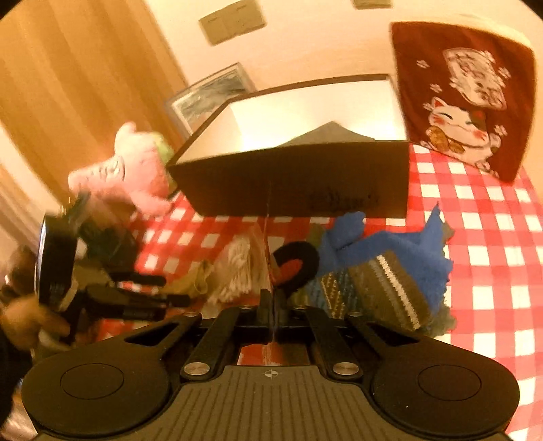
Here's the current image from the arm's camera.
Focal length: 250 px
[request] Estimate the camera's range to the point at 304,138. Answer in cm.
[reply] I'd say 44.3 cm.
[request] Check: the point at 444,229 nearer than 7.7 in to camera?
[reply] no
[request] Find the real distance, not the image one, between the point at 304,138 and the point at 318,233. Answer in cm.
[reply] roughly 23.6 cm
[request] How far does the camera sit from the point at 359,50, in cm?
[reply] The camera is 43.1 cm from the point at 359,50.
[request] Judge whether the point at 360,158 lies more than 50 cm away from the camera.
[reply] no
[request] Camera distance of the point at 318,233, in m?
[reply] It's 0.286 m away.
